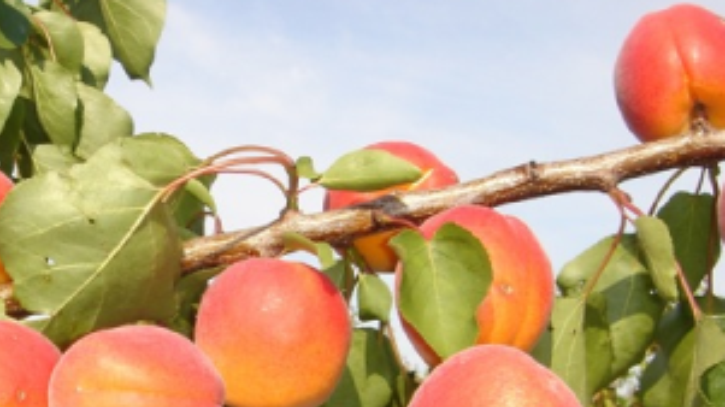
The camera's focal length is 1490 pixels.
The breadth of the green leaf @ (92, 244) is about six centimetres.
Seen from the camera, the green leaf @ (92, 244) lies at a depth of forty-two centimetres.
